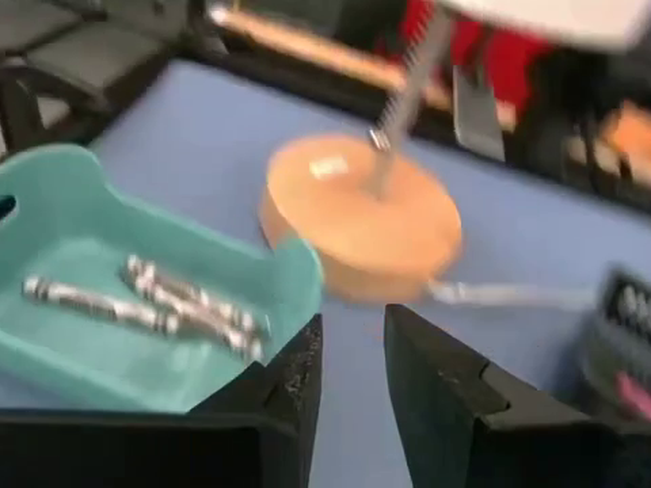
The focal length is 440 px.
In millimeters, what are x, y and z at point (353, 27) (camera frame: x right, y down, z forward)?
(165, -1305, 2665)

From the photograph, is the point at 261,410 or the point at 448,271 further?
the point at 448,271

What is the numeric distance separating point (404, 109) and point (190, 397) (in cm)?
19.1

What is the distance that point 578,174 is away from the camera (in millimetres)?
452

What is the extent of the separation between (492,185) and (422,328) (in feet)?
1.197

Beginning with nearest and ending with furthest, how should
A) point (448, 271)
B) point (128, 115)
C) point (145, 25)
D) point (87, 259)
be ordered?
point (87, 259), point (448, 271), point (128, 115), point (145, 25)

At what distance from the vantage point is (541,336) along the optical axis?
299 mm

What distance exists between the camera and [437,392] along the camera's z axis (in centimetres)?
6.9

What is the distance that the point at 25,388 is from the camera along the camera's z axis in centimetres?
18.3

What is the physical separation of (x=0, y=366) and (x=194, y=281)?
96 mm

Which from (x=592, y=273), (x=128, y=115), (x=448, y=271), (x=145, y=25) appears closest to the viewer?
(x=448, y=271)

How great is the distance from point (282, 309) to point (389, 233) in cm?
9.2

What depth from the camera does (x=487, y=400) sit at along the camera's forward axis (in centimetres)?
6.1

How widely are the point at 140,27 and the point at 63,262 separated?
100.79 inches

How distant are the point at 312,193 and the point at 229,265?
3.24 inches

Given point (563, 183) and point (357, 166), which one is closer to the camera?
point (357, 166)

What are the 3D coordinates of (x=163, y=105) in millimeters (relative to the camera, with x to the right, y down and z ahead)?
(-136, -116, 361)

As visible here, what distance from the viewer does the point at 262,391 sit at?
0.063 m

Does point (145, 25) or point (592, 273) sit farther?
point (145, 25)

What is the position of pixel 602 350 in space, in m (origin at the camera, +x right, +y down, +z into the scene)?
(0.187, 0.072, 0.304)

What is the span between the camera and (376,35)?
2.561m

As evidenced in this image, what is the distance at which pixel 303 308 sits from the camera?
19.7 centimetres

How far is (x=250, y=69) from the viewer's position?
42.9 centimetres
